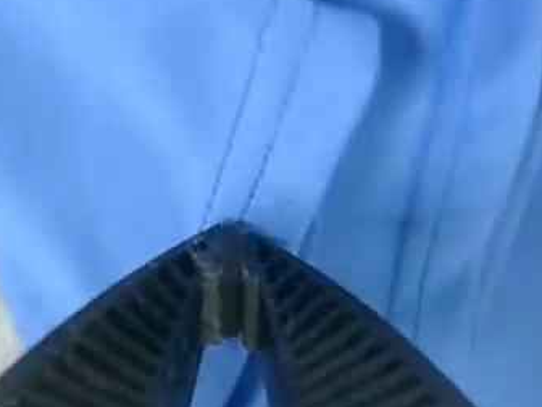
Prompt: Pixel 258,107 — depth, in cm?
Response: Approx. 12.7 cm.

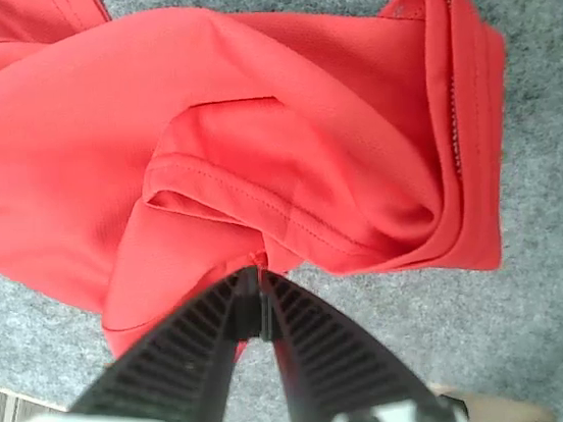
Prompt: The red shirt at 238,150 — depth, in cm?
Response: Approx. 18.5 cm.

